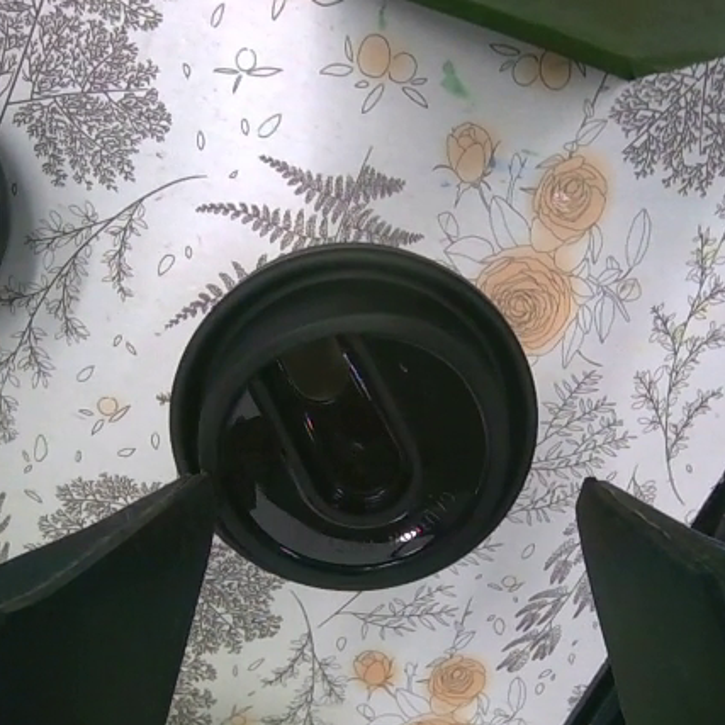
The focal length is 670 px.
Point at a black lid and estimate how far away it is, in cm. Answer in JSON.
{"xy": [354, 403], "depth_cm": 14.6}
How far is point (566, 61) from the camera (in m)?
0.222
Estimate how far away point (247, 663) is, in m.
0.293
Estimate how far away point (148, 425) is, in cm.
25.3
